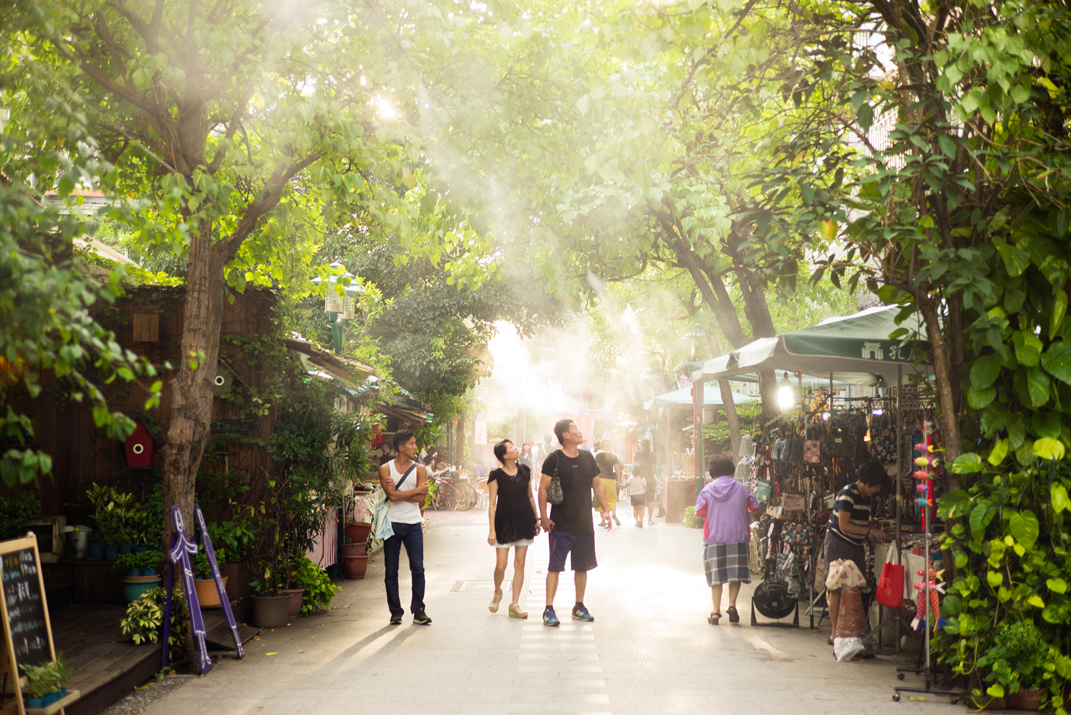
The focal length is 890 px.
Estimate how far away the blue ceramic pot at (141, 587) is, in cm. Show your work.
Edges: (121, 580), (161, 580)
True size ≈ 35.6 cm
Size in the image = 161 - 121 = 40 px
Distance from the camera = focal length · true size / size in the image = 890 · 35.6 / 40 = 792.1 cm
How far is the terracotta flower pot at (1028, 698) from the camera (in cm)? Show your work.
Edges: (1004, 696), (1043, 695)
True size ≈ 25.7 cm
Size in the image = √((1043 - 1004)² + (696 - 695)²) = 39 px
Distance from the camera = focal length · true size / size in the image = 890 · 25.7 / 39 = 586.5 cm
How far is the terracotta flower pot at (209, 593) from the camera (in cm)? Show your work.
Edges: (194, 579), (227, 579)
True size ≈ 30.0 cm
Size in the image = 227 - 194 = 33 px
Distance from the camera = focal length · true size / size in the image = 890 · 30.0 / 33 = 809.1 cm
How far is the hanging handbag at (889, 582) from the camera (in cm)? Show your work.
Edges: (892, 563), (887, 607)
True size ≈ 35.4 cm
Size in the image = √((892 - 887)² + (607 - 563)²) = 44 px
Distance from the camera = focal length · true size / size in the image = 890 · 35.4 / 44 = 716.0 cm
